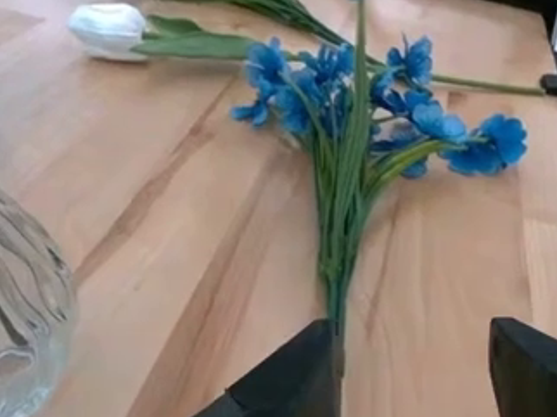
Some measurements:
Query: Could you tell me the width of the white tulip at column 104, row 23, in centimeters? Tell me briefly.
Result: About 4.4cm across.
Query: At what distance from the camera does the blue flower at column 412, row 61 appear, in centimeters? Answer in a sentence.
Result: It's 32.1cm away.
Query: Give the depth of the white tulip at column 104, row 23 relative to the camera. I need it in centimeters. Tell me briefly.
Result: Close to 35.1cm.
